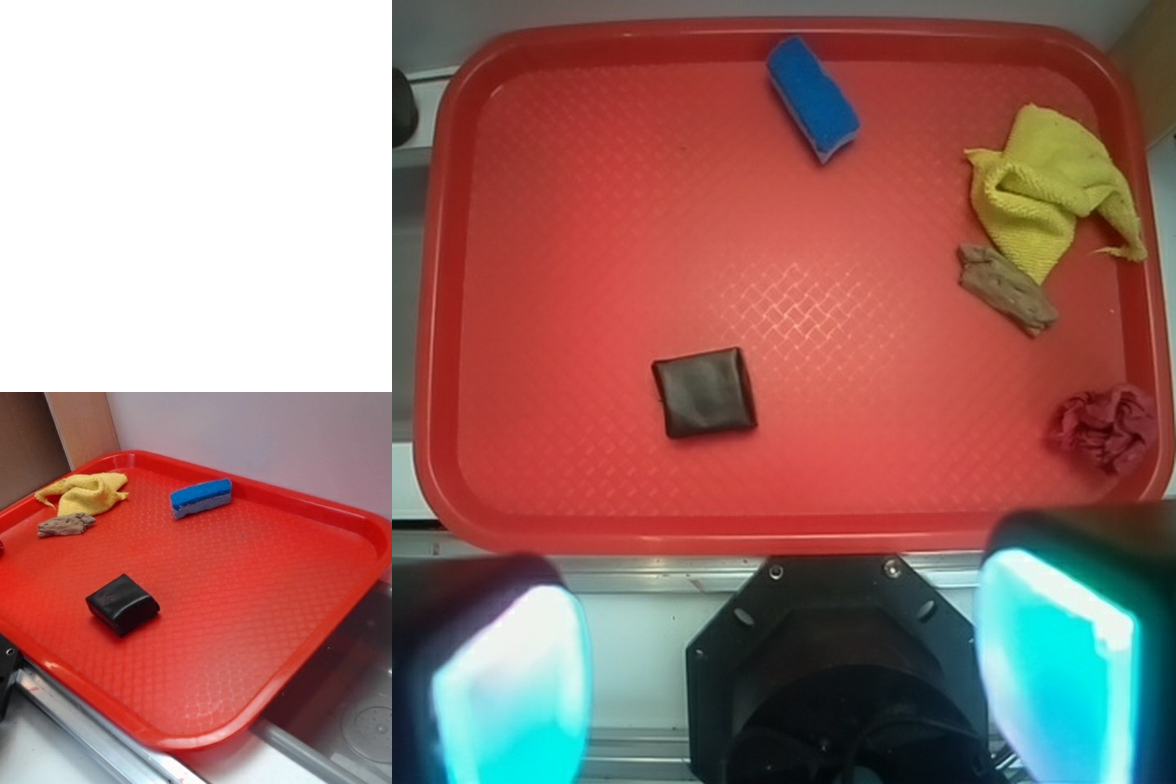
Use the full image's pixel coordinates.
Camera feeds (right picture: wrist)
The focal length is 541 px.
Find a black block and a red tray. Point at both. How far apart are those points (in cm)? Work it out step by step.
Black block: pixel (706, 394), depth ≈ 28.4 cm
Red tray: pixel (588, 245), depth ≈ 30.1 cm
Difference across the image ≈ 10.9 cm
Depth difference = 30.1 - 28.4 = 1.7 cm
Straight-line distance = √(difference across the image² + depth difference²) = √(10.9² + 1.7²) = 11.0 cm
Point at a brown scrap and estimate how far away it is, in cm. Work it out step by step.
Pixel: (1006, 289)
Opposite edges: (958, 253), (1051, 323)
Apparent span = √((1051 - 958)² + (323 - 253)²) = 116 px
Real span ≈ 6.3 cm
Depth = focal length × real span / apparent span = 541 × 6.3 / 116 = 29.4 cm
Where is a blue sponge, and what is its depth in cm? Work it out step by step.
Pixel: (814, 97)
Opposite edges: (787, 112), (835, 81)
Apparent span = √((835 - 787)² + (112 - 81)²) = 57 px
Real span ≈ 3.2 cm
Depth = focal length × real span / apparent span = 541 × 3.2 / 57 = 30.4 cm
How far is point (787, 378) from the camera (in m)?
0.30
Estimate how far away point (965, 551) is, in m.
0.28
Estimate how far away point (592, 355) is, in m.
0.30
